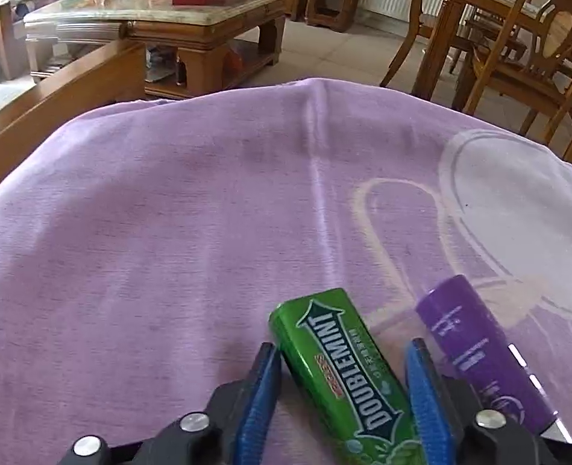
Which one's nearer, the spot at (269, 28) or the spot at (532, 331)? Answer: the spot at (532, 331)
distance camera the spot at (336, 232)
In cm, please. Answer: 17.9 centimetres
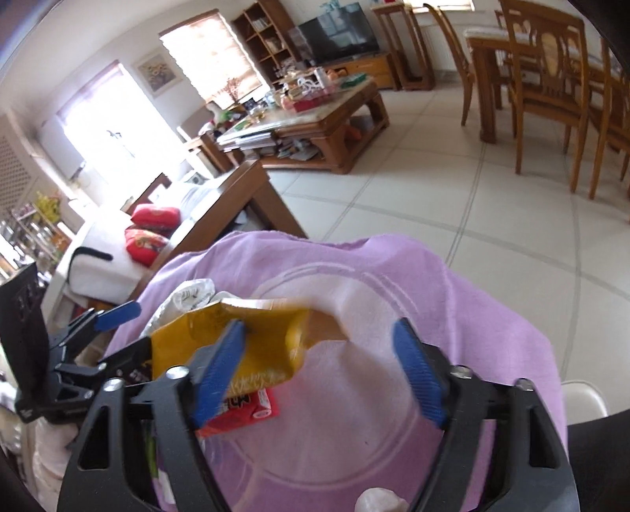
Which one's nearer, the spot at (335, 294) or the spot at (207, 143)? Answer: the spot at (335, 294)
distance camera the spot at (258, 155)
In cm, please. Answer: 219.8 centimetres
